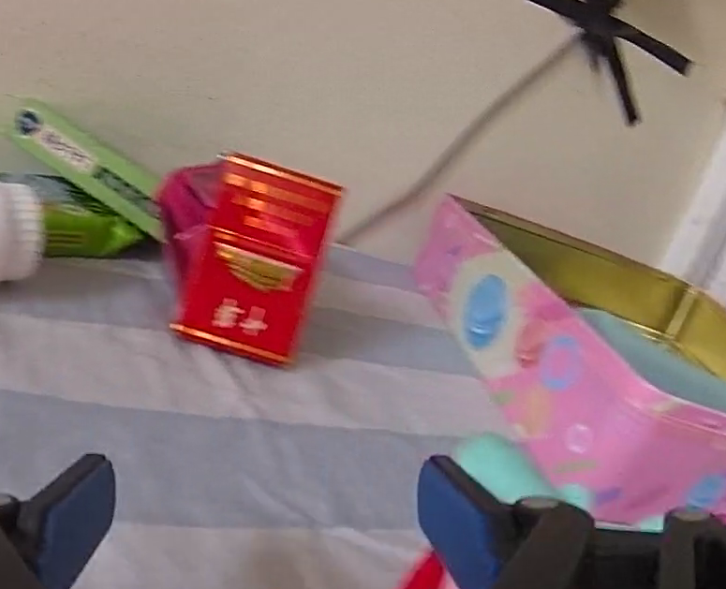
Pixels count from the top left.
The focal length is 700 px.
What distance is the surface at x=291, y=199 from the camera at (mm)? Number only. 312
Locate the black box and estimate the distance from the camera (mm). not in frame
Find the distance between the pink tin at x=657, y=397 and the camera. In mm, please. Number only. 295
